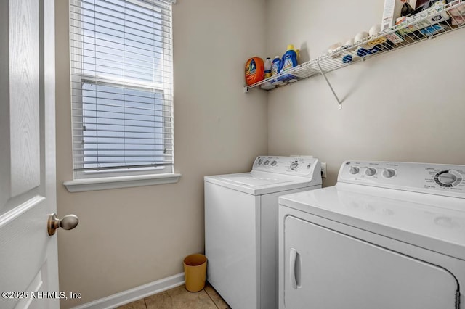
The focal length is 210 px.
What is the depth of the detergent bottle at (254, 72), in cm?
201.1
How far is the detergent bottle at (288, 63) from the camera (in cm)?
177.9
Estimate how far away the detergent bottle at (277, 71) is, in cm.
192.1
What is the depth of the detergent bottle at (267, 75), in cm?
202.9
